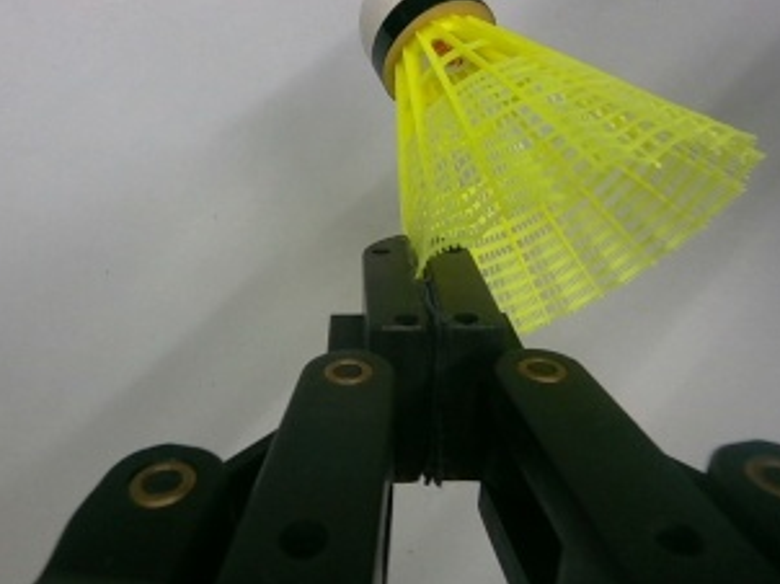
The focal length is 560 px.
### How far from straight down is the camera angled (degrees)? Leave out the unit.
17

